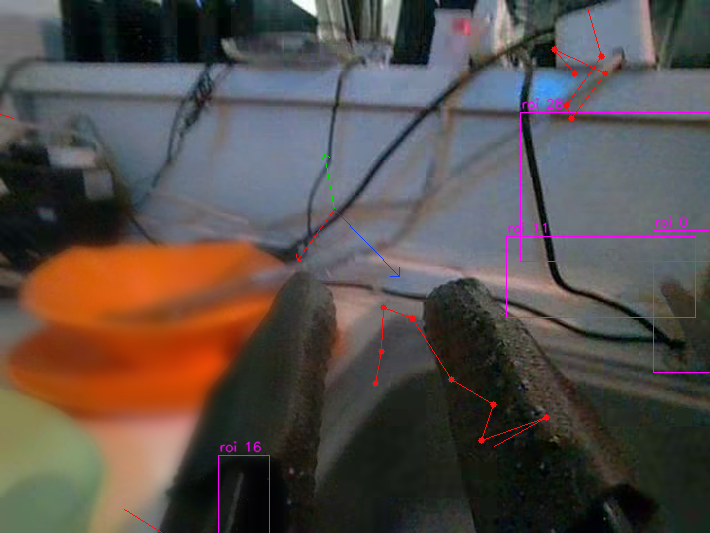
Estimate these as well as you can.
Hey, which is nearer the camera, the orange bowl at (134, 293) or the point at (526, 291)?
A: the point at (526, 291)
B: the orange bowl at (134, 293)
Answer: B
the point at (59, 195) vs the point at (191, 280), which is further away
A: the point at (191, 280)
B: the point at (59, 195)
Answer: B
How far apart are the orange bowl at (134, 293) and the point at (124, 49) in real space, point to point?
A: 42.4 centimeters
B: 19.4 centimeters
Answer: A
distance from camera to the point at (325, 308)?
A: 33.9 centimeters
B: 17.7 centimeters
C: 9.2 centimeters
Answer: C
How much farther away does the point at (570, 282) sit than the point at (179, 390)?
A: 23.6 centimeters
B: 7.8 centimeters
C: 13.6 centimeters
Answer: C
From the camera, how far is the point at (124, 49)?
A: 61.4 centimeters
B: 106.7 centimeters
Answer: A
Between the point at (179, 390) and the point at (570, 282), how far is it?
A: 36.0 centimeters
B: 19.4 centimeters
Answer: A
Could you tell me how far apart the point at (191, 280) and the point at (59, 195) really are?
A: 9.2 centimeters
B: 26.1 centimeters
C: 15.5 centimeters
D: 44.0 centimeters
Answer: B
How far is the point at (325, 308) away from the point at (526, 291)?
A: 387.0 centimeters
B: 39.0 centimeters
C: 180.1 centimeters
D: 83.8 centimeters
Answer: B
